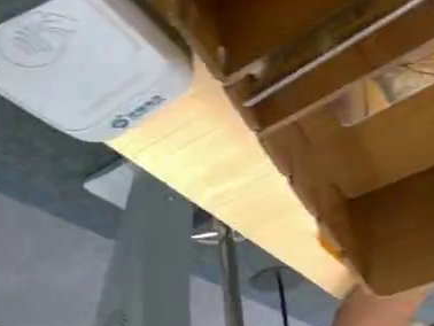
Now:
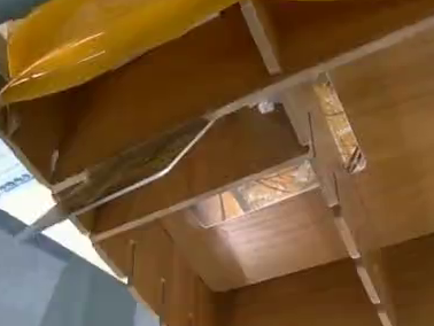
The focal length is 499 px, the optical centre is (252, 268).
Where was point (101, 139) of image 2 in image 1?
[272, 23]
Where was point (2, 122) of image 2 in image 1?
[181, 11]
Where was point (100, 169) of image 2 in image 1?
[282, 49]
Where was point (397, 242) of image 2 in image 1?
out of view
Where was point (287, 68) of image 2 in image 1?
out of view
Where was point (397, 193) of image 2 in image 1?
out of view
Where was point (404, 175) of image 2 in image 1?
out of view
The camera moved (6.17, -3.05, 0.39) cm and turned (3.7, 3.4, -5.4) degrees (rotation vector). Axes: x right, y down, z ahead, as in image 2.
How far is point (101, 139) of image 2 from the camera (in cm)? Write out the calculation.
Match in image 1: (272, 23)
Lens distortion: small
Without the rotation = (272, 23) rotated by (-3.7, -3.4, 5.4) degrees = (263, 64)
Disparity in x = 263 - 101 = 162 px
Pixels from centre = 263 - 252 = 11 px
Depth = (focal length * move right - pixels from centre * move ahead) / disparity = (499 * 6.17 - 11 * 0.39) / 162 = (3078.83 - 4.29) / 162 = 3074.54 / 162 = 19.0 cm
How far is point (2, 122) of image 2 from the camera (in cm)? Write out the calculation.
Match in image 1: (181, 11)
Lens distortion: small
Without the rotation = (181, 11) rotated by (-3.7, -3.4, 5.4) degrees = (176, 42)
Disparity in x = 176 - 2 = 174 px
Pixels from centre = 176 - 252 = -76 px
Depth = (focal length * move right - pixels from centre * move ahead) / disparity = (499 * 6.17 - (-76) * 0.39) / 174 = (3078.83 - (-29.64)) / 174 = 3108.47 / 174 = 17.9 cm
